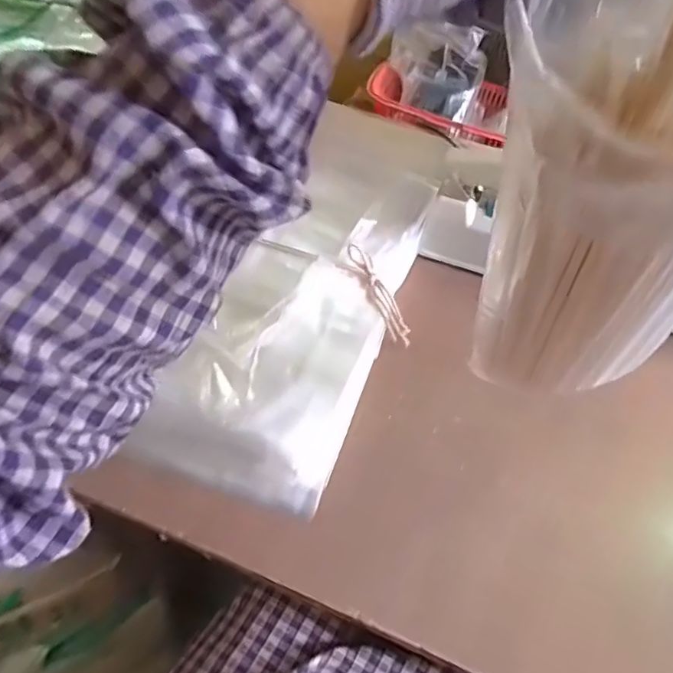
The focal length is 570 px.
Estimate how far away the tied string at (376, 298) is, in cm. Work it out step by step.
Edge pixels: (351, 241), (407, 346)
True size ≈ 13.0 cm
Size in pixels = √((407 - 351)² + (346 - 241)²) = 119 px
Distance = focal length · true size / size in pixels = 570 · 13.0 / 119 = 62.3 cm
